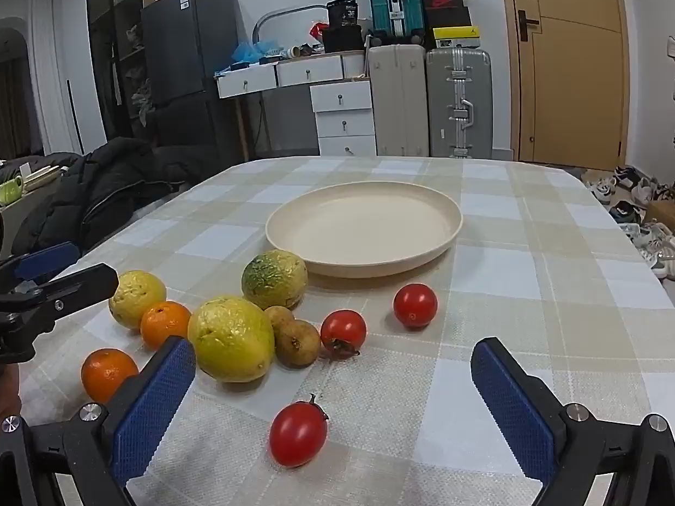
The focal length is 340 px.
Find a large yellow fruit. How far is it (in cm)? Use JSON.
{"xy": [228, 330], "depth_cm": 16.7}
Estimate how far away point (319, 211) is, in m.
0.398
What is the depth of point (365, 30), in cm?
168.5
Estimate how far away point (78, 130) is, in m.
2.490
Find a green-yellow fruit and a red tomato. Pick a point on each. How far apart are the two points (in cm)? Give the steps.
Green-yellow fruit: pixel (273, 278), depth ≈ 23.1 cm
Red tomato: pixel (297, 431), depth ≈ 13.4 cm
Gap in the image plane ≈ 6.6 cm
Depth gap = 23.1 - 13.4 = 9.7 cm
Straight-line distance = √(gap in the image plane² + depth gap²) = √(6.6² + 9.7²) = 11.7 cm
